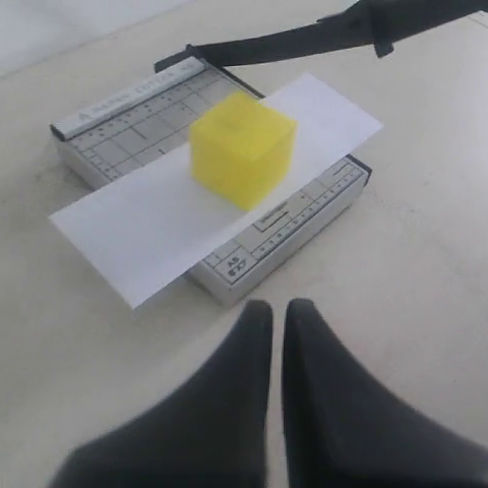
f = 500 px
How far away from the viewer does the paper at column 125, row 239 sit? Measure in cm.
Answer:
38.6 cm
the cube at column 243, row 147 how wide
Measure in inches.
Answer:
3.5 in
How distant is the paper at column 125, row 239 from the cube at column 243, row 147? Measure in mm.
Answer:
115 mm
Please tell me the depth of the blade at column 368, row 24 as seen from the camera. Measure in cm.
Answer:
38.7 cm
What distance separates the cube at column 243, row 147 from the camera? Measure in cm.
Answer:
37.6 cm
